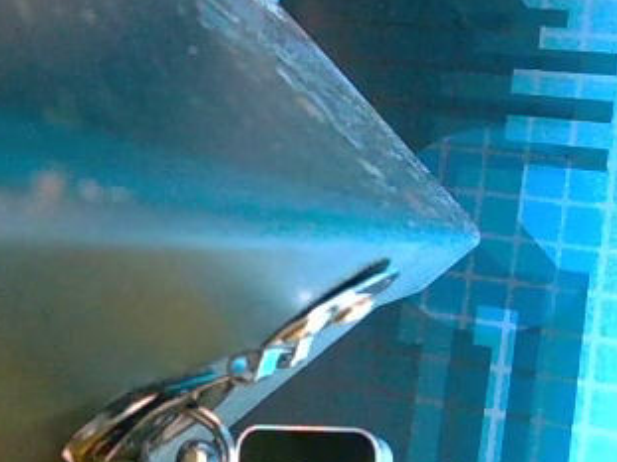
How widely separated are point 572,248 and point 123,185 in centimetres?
69.1

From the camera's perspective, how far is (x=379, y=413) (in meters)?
0.695

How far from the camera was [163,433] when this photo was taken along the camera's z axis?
8.2cm

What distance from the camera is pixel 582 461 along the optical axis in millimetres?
670

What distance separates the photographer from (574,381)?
26.78 inches

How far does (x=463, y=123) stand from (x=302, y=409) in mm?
297

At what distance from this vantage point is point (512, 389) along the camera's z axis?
68.6 cm

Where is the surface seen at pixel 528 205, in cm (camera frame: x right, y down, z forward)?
(18.9, -2.3, 70.9)

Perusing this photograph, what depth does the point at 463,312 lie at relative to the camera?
0.701 m

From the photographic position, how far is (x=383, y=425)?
693 millimetres

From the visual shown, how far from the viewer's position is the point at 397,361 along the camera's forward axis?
2.298 ft

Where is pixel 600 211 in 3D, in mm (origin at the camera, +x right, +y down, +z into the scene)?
(246, -17, 700)

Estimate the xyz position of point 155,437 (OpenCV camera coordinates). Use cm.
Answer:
(-1.7, 2.2, 8.2)

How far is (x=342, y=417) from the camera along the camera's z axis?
0.698 metres
